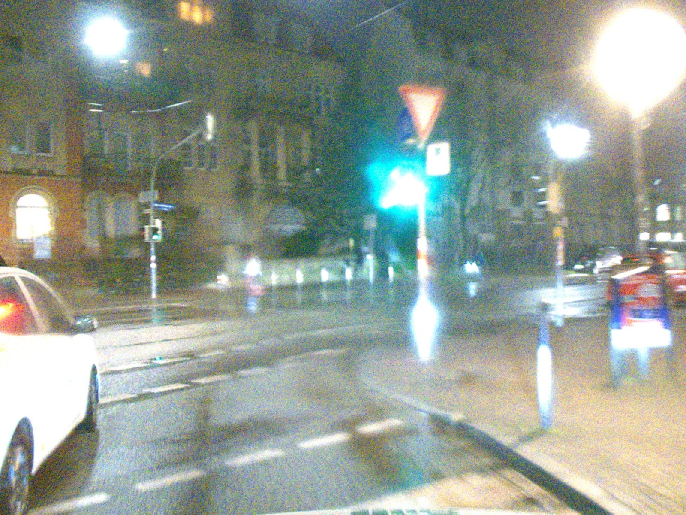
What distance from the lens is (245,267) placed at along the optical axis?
3456 cm

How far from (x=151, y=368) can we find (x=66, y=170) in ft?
89.0

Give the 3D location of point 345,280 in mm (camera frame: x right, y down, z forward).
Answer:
(151, 1235, 39329)

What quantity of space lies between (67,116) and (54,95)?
40.9 inches

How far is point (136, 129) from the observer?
122ft

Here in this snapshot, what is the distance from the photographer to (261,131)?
141 ft

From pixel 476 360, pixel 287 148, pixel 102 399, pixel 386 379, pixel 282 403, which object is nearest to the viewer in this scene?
pixel 102 399

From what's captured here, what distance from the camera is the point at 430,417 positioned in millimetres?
6828

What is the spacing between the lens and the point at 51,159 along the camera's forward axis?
34135 mm

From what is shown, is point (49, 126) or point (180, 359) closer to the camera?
point (180, 359)

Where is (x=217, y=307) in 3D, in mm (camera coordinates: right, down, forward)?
(-6071, 2312, 33845)

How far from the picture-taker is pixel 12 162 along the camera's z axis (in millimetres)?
32772

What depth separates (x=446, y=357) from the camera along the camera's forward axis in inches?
405

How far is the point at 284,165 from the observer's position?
41.8 meters

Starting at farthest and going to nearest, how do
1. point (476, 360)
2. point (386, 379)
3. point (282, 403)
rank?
point (476, 360)
point (386, 379)
point (282, 403)

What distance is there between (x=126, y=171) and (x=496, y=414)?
31.1 m

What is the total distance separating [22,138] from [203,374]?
34.0 m

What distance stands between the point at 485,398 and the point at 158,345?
7013mm

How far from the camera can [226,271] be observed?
34.2m

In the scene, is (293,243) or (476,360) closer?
(476,360)

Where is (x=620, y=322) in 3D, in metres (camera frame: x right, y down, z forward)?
(3.03, 0.68, 7.44)

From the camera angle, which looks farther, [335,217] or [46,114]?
[335,217]

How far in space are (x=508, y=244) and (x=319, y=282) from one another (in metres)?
28.5
